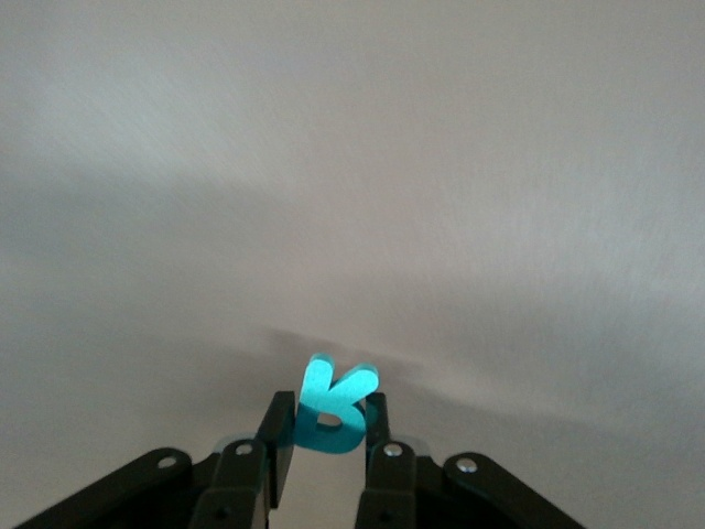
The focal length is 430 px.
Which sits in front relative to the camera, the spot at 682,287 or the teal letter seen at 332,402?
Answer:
The teal letter seen at 332,402.
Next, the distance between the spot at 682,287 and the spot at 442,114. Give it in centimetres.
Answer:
Roughly 13.0 centimeters.
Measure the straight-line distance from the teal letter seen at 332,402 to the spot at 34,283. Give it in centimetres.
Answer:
Roughly 14.7 centimeters.
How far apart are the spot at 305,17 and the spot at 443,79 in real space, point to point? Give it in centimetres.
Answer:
Roughly 6.3 centimeters.
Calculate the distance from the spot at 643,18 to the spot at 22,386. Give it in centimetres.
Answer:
Roughly 31.4 centimeters.
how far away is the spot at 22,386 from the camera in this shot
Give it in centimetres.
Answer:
Roughly 19.4 centimeters.
